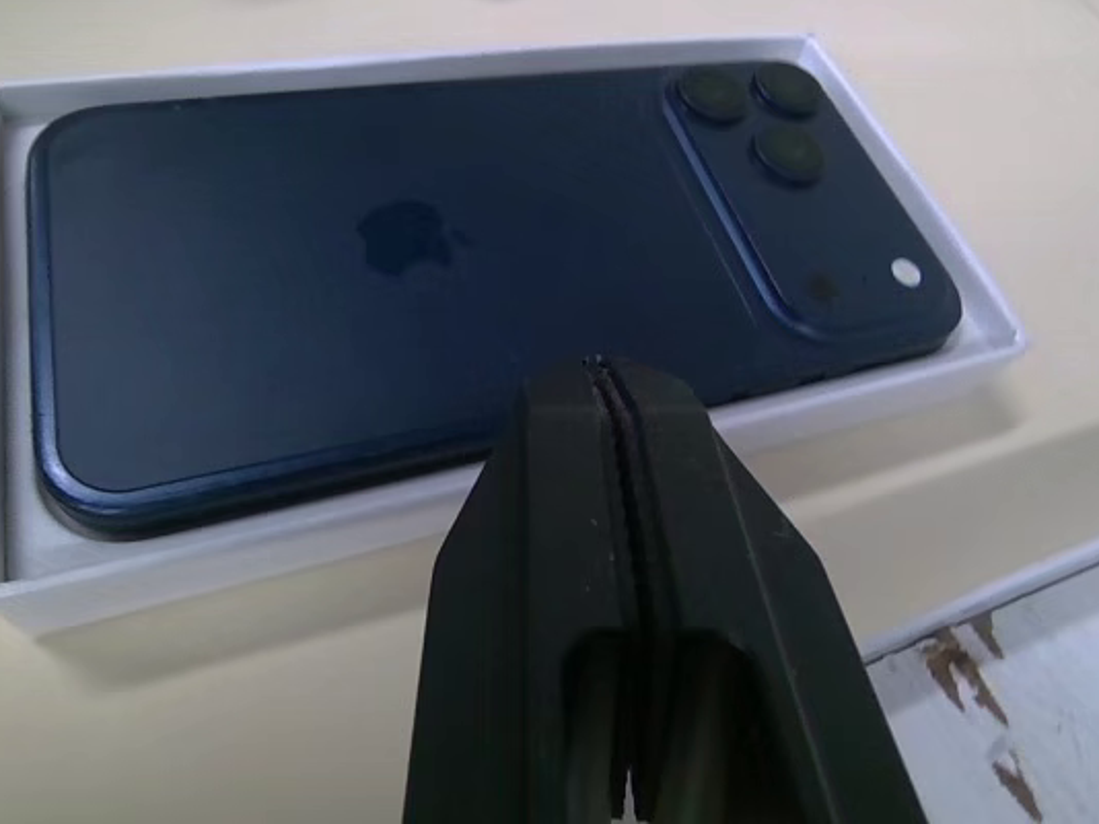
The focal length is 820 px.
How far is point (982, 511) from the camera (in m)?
0.158
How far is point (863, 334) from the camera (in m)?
0.147
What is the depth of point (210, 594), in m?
0.125
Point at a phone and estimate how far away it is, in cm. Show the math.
Pixel: (725, 204)
Edges: (31, 341), (867, 157)
Span in pixels = sqrt((867 - 31)^2 + (341 - 157)^2) = 856 px
Actual span ≈ 15.8 cm
Distance = focal length * actual span / span in pixels = 820 * 15.8 / 856 = 15.1 cm
